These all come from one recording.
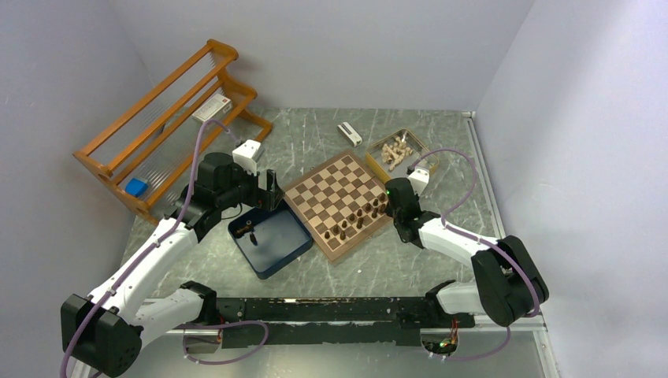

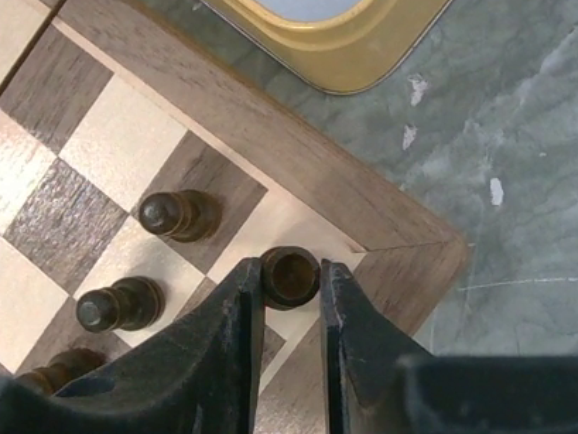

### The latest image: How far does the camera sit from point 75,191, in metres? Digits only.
0.188

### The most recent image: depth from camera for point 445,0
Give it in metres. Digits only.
0.186

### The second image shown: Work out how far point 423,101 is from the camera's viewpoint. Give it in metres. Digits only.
0.191

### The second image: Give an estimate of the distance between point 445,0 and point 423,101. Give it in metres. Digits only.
0.031

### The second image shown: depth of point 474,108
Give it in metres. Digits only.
0.187

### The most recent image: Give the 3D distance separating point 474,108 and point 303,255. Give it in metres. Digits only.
0.080

